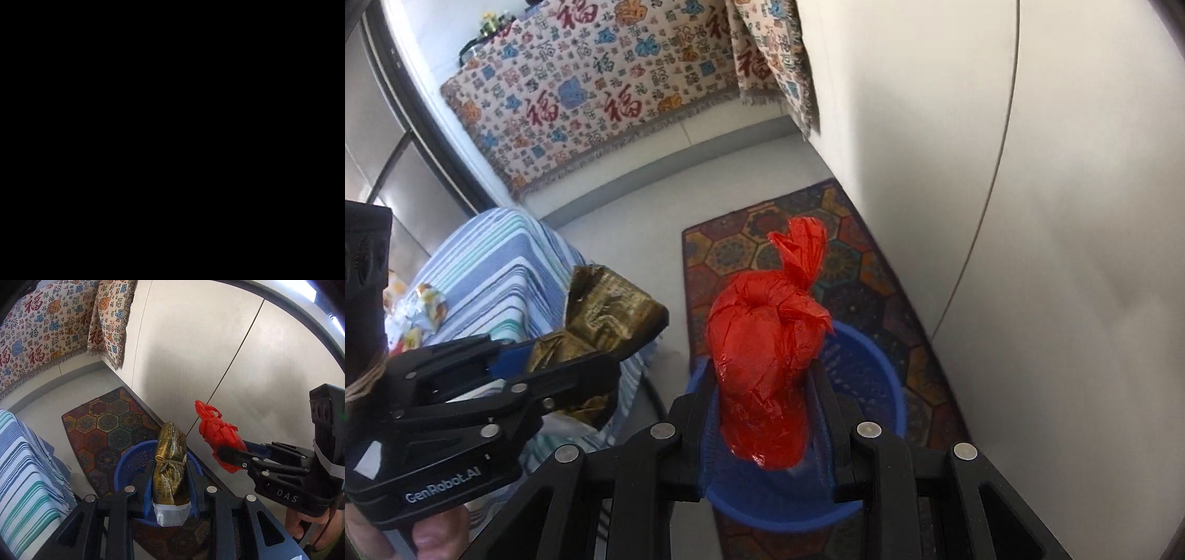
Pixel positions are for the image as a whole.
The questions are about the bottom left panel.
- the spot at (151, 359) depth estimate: 49.9 centimeters
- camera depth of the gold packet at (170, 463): 9.6 centimeters
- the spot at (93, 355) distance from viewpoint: 64.7 centimeters
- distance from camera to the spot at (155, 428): 71.9 centimeters
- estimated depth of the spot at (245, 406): 33.1 centimeters
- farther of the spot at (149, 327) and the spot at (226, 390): The spot at (149, 327)
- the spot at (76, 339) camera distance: 52.8 centimeters
